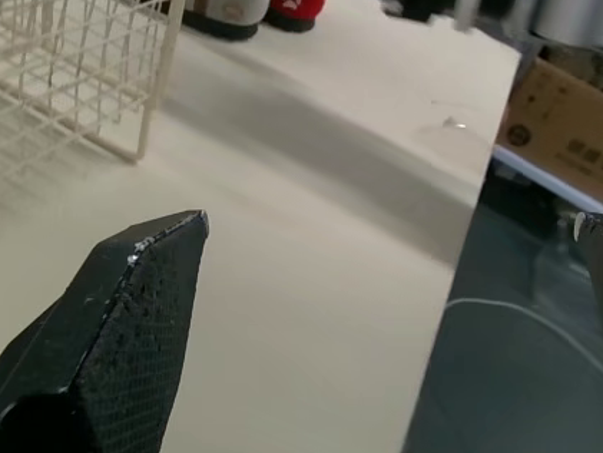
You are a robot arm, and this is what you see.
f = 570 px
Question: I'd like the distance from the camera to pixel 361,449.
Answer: 0.222 metres

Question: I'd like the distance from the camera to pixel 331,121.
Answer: 0.383 metres

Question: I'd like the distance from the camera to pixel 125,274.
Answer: 0.072 metres

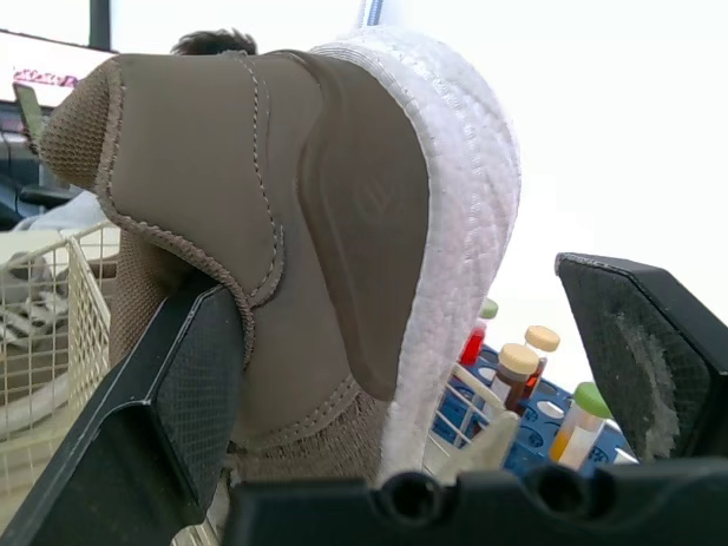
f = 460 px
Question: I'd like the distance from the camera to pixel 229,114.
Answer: 0.091 metres

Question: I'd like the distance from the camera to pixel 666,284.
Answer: 0.074 metres

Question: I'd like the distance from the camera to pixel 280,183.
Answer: 0.098 metres

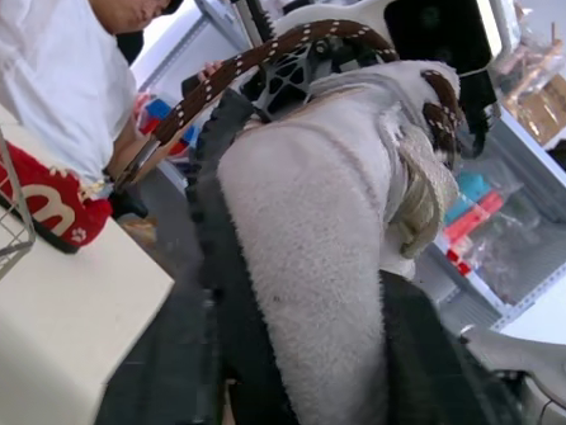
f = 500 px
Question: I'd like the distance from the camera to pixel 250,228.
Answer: 0.077 metres

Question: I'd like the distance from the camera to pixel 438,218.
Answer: 0.127 metres

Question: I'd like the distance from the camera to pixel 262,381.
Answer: 0.068 metres

